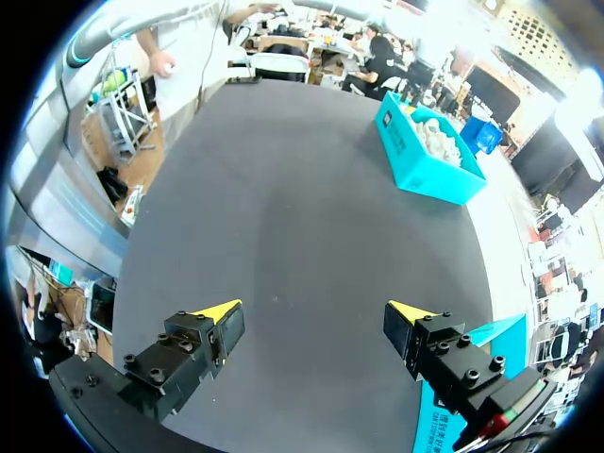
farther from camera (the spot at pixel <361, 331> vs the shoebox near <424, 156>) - the shoebox near <424, 156>
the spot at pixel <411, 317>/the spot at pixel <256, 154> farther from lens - the spot at pixel <256, 154>
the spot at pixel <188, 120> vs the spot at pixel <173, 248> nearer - the spot at pixel <173, 248>
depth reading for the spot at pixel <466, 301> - 393 millimetres
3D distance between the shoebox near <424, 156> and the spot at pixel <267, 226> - 387 millimetres
